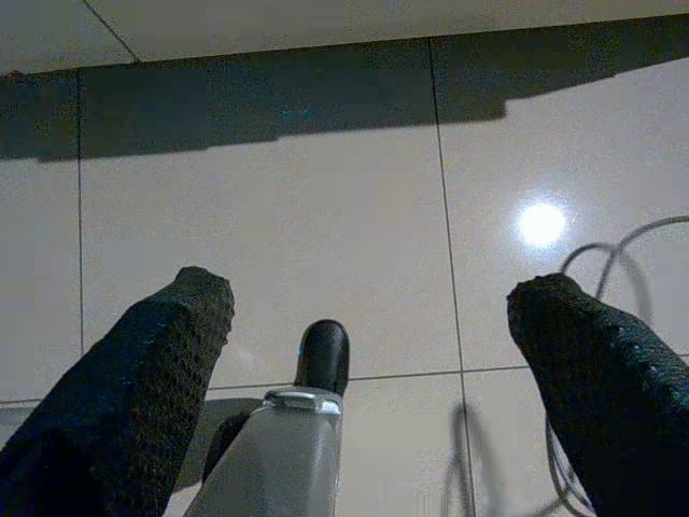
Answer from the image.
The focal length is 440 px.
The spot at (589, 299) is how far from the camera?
About 3.3 in.

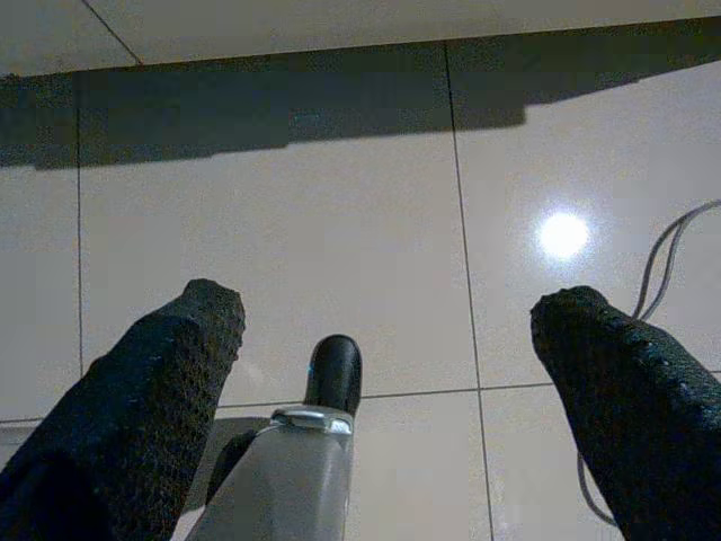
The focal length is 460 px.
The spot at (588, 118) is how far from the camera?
About 26.7 in.

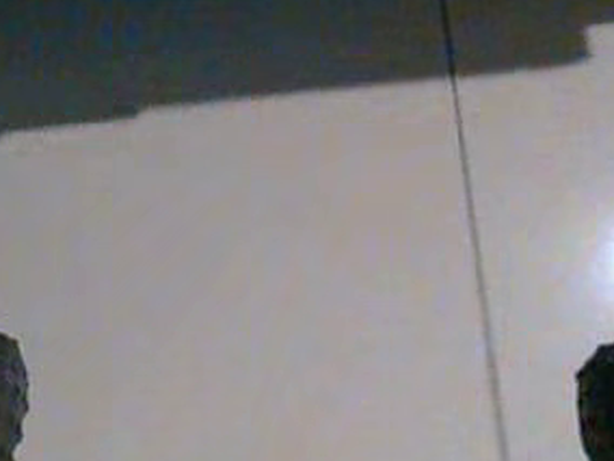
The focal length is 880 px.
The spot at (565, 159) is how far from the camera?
About 27.6 in.

